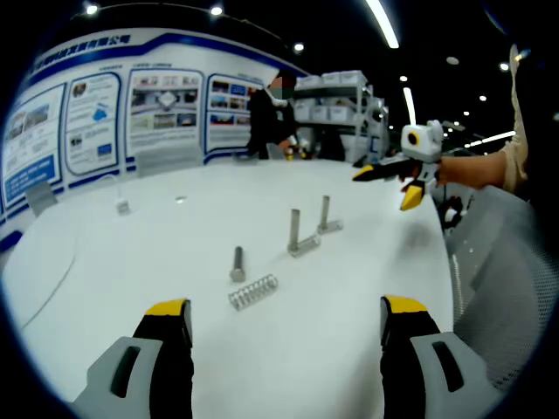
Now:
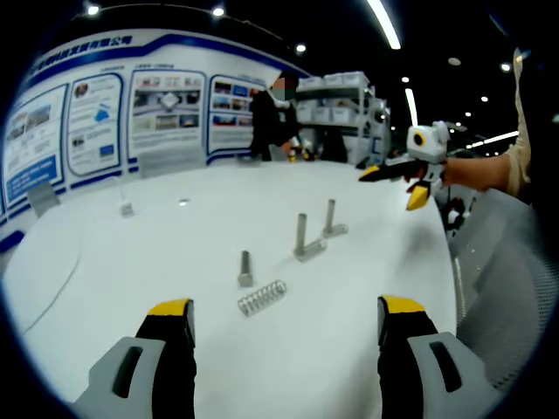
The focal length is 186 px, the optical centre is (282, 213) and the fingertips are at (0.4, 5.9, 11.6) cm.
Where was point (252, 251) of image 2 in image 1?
[246, 247]
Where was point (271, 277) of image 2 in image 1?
[263, 272]
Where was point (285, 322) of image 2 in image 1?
[276, 317]
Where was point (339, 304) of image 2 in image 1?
[332, 300]
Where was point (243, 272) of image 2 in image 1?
[235, 268]
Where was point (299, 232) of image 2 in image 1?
[292, 228]
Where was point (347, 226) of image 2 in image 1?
[342, 223]
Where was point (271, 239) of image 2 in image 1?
[265, 235]
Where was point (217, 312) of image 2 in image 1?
[210, 307]
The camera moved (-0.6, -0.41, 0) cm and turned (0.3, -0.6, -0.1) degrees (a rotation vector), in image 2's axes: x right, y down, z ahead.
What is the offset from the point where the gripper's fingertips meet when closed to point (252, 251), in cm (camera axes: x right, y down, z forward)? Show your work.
Same point in image 1: (246, 247)
Lens distortion: small
Corrected for the turn = (246, 247) rotated by (-0.3, 0.6, 0.1) degrees = (248, 248)
Disparity in x = 248 − 252 = -4 px, too small to triangulate
Estimated depth ≈ 25.5 cm
Right of the camera = (x − centre x) × depth / focal length = (252 − 282) × 25.5 / 186 = -4.1 cm
Down from the camera = (y − centre y) × depth / focal length = (251 − 213) × 25.5 / 186 = 5.2 cm
Offset = (right, down, depth) − fingertips = (-4.1, 5.2, 25.5) − (0.4, 5.9, 11.6) = (-4.5, -0.7, 13.9) cm
Between the fingers? no
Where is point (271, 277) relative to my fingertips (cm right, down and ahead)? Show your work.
Same point in image 1: (263, 272)
Lens distortion: small
Corrected for the turn = (263, 272) rotated by (-0.3, 0.6, 0.1) degrees = (265, 273)
Disparity in x = 265 − 271 = -6 px, too small to triangulate
Estimated depth ≈ 20.7 cm
Right of the camera ≈ -1.3 cm
Down from the camera ≈ 7.4 cm
Offset = (right, down, depth) − fingertips = (-1.3, 7.4, 20.7) − (0.4, 5.9, 11.6) = (-1.7, 1.5, 9.1) cm
Between the fingers? no
